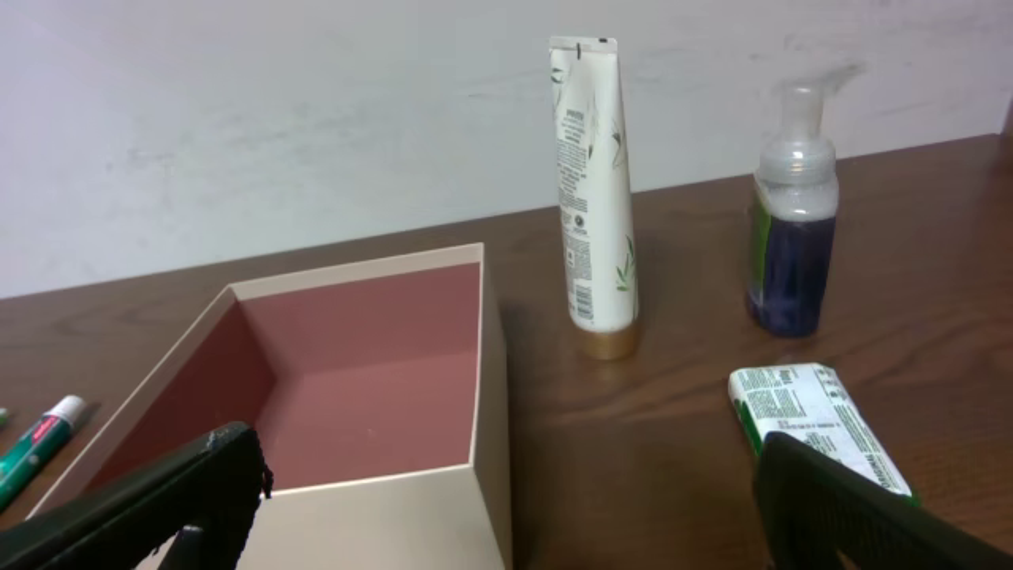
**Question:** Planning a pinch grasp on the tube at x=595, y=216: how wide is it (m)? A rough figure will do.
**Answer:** 0.04

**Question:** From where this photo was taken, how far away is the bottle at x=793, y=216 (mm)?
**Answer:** 307

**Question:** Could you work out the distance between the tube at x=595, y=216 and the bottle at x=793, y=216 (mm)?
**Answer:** 119

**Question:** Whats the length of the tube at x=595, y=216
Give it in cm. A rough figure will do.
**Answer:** 21

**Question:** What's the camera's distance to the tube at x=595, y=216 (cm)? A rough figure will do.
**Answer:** 31

